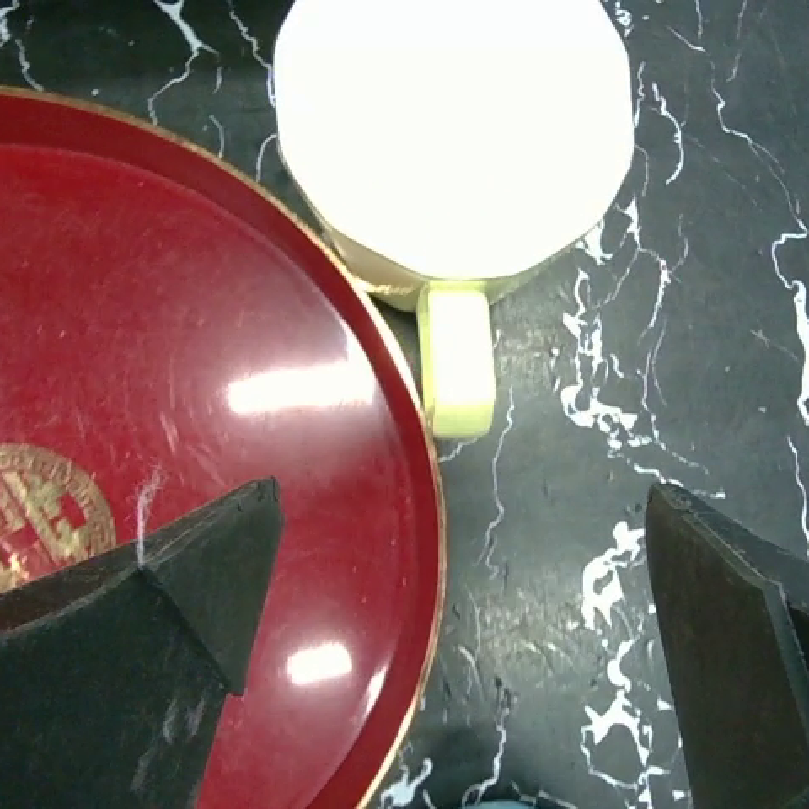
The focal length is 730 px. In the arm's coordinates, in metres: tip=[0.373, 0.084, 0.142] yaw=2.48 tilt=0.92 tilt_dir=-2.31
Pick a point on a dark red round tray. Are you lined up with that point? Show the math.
Dark red round tray: at (80, 336)
Spot straight below the gripper: (437, 477)
Gap right in the image ≈ -0.126 m
Gap up in the image ≈ 0.049 m
Image right, in the arm's axes = (cos(yaw), sin(yaw)) = (cos(2.48), sin(2.48)) = (-0.789, 0.614)
Image up, in the arm's axes = (-sin(yaw), cos(yaw)) = (-0.614, -0.789)
Move = gap right · image right + gap up · image up = -0.126 · (-0.789, 0.614) + 0.049 · (-0.614, -0.789) = (0.069, -0.116) m
New position = tip + move = (0.373, 0.084) + (0.069, -0.116) = (0.442, -0.032) m
Distance to move = √(0.069² + (-0.116)²) = 0.135 m
Lined up (within 0.02 m)? 0.135 ≥ 0.02, so no
